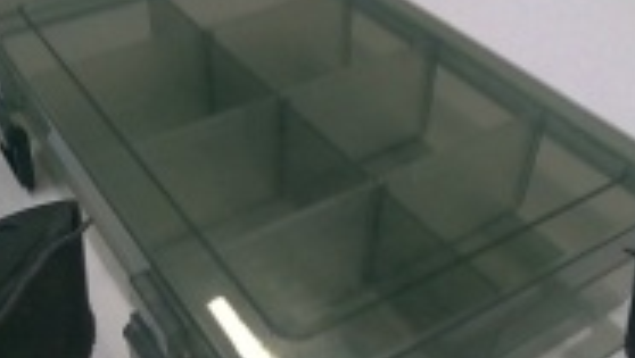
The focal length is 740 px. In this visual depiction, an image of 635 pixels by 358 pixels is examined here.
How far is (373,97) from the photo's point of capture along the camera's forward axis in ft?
0.83

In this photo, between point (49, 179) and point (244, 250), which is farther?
point (49, 179)

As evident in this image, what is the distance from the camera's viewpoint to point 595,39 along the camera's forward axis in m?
0.35

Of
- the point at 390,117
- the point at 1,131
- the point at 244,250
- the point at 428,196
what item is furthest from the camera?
the point at 390,117

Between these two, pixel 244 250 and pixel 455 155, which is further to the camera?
pixel 455 155

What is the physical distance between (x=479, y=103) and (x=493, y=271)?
9.5cm

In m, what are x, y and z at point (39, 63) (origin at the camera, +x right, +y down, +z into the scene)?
(-0.085, -0.035, 0.224)

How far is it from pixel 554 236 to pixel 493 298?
0.03 meters

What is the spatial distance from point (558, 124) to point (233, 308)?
0.12 metres

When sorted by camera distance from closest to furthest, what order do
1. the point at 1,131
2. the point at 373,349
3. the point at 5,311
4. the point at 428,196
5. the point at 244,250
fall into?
the point at 5,311, the point at 373,349, the point at 244,250, the point at 428,196, the point at 1,131

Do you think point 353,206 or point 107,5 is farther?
point 107,5

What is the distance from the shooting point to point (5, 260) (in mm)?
76

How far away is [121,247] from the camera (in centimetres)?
17.8

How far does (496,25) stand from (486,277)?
0.712 feet

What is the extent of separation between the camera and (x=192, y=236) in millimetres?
169

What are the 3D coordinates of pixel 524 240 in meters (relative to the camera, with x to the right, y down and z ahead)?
(0.049, 0.015, 0.176)

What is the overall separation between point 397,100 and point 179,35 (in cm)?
7.8

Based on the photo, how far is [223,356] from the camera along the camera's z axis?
144mm

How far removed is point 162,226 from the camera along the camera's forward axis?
0.561 ft

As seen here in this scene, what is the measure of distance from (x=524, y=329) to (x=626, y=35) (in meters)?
0.23

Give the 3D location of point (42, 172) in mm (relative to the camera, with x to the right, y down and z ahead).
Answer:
(-97, -2, 258)

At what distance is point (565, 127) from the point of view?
22.0cm

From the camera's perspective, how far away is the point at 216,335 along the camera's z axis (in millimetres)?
148
